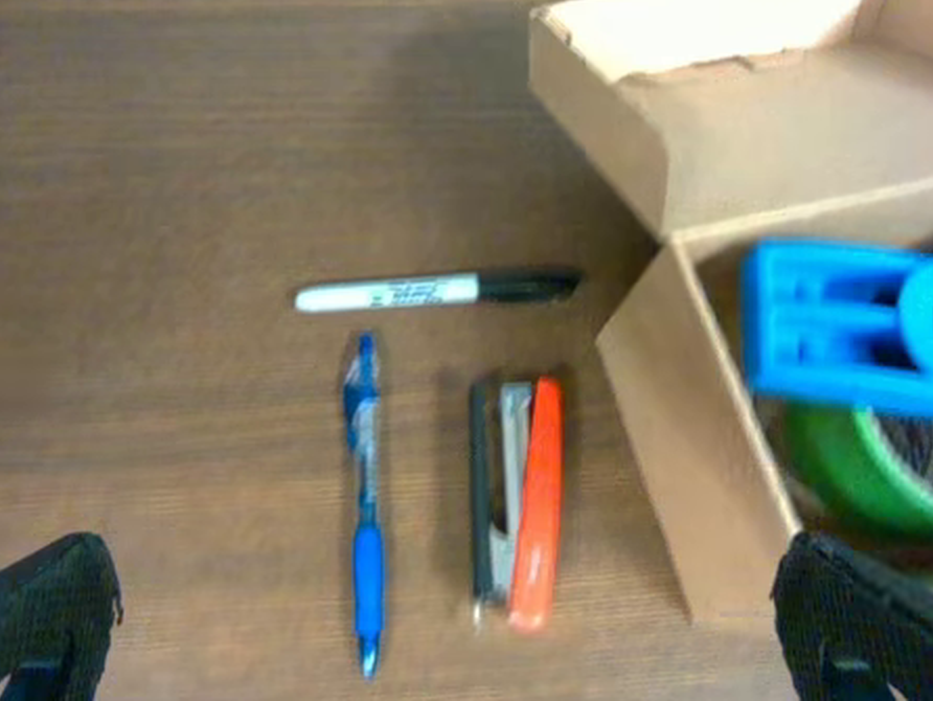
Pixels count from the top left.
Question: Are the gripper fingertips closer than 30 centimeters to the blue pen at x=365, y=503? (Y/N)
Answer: Y

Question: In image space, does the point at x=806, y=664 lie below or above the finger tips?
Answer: below

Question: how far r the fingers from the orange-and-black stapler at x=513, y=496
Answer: approx 19.7 centimeters

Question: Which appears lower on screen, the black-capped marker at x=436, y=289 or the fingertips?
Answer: the fingertips

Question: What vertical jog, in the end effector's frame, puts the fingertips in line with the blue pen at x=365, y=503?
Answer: 12.4 centimeters down

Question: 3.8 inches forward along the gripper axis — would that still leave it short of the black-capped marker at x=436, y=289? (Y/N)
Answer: Y

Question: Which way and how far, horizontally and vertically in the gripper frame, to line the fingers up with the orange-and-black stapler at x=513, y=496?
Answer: 2.5 centimeters right; 11.8 centimeters down

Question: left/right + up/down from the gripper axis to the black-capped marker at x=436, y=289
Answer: 0.9 centimeters left; 5.7 centimeters down

